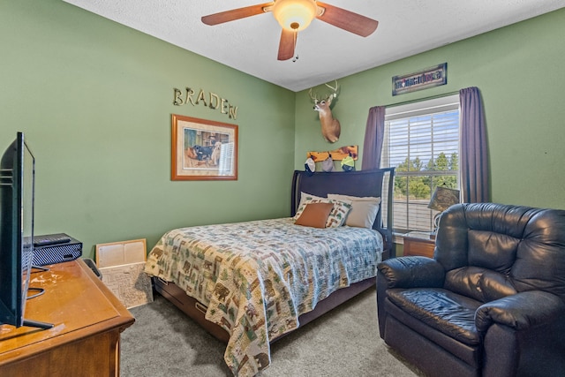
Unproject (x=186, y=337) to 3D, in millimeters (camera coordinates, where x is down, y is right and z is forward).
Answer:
(1225, -787, 2148)

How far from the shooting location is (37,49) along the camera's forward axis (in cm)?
227

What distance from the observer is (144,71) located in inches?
113

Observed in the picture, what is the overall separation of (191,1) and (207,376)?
2974mm

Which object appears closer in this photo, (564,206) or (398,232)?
(564,206)

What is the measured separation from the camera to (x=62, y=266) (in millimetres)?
1595

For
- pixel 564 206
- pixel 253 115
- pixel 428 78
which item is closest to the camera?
pixel 564 206

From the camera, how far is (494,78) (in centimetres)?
271

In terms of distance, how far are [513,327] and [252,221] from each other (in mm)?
3006

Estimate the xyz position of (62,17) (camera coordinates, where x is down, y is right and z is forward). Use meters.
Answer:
(-1.56, -2.00, 2.38)

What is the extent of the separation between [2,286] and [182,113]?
8.77ft

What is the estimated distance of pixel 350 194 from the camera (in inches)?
144

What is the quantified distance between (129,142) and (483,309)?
10.7 ft

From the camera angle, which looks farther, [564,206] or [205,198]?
[205,198]

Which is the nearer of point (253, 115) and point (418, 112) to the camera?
point (418, 112)

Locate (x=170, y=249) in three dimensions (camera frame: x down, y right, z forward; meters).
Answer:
(0.61, -1.12, 2.62)

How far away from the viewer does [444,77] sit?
3049 mm

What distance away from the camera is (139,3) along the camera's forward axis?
93.8 inches

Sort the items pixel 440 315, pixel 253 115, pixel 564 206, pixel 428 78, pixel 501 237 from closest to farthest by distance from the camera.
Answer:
pixel 440 315, pixel 501 237, pixel 564 206, pixel 428 78, pixel 253 115

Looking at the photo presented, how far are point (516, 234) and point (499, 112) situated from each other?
1439 mm

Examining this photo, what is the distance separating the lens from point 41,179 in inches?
90.5

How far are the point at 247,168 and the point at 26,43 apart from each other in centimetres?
254

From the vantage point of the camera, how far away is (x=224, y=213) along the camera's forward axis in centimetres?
364
